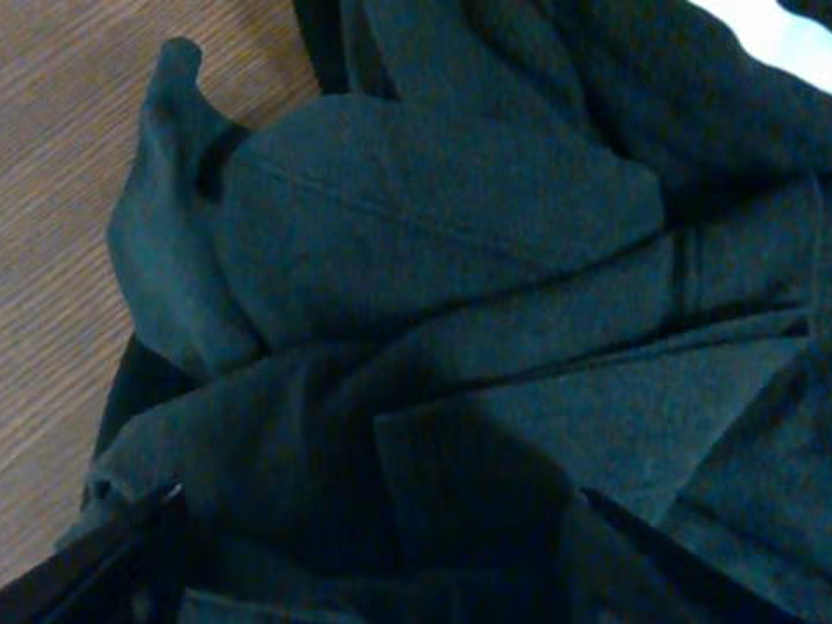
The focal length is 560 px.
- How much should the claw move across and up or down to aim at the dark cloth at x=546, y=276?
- Right by 0.033 metres; up by 0.033 metres.
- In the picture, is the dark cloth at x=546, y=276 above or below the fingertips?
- Above.
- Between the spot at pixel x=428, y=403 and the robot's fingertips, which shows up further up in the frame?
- The spot at pixel x=428, y=403.
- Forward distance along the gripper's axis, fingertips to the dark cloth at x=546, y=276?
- 0.028 metres.
